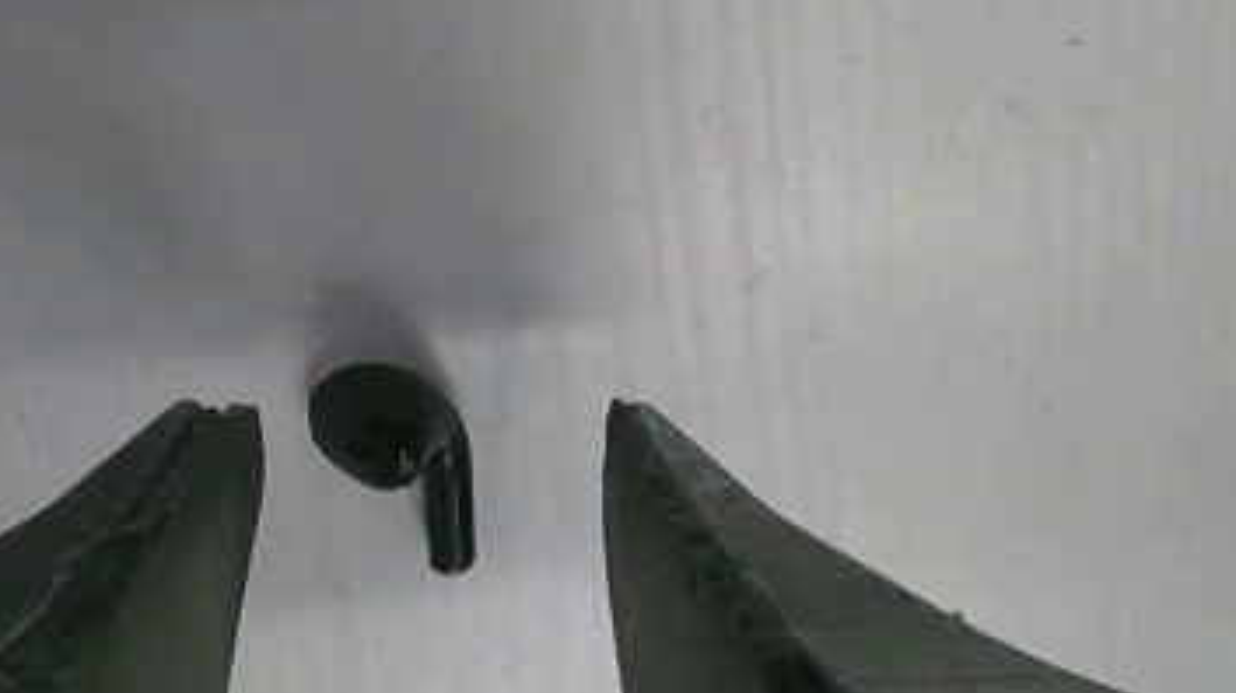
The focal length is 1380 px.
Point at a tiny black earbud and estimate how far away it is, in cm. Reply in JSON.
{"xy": [383, 421], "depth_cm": 16.4}
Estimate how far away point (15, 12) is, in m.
0.15
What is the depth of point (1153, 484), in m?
0.18
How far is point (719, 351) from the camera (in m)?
0.17
